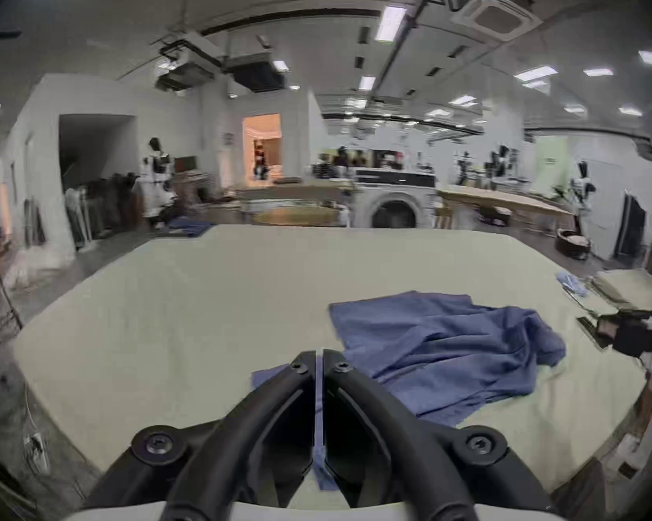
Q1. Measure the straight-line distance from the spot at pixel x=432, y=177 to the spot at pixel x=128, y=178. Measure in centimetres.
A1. Taking depth into account, the spot at pixel x=432, y=177 and the spot at pixel x=128, y=178 are 466 centimetres apart.

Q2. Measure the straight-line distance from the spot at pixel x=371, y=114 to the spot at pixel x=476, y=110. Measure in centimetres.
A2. Taking depth into account, the spot at pixel x=371, y=114 and the spot at pixel x=476, y=110 are 367 centimetres apart.

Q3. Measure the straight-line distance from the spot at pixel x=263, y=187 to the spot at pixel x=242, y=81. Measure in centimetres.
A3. Taking depth into account, the spot at pixel x=263, y=187 and the spot at pixel x=242, y=81 are 483 centimetres apart.

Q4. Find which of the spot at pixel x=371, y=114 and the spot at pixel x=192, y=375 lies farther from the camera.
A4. Of the spot at pixel x=371, y=114 and the spot at pixel x=192, y=375, the one sitting further away is the spot at pixel x=371, y=114.

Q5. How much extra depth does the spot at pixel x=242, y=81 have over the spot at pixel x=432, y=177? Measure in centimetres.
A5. The depth gap between the spot at pixel x=432, y=177 and the farther spot at pixel x=242, y=81 is 266 centimetres.

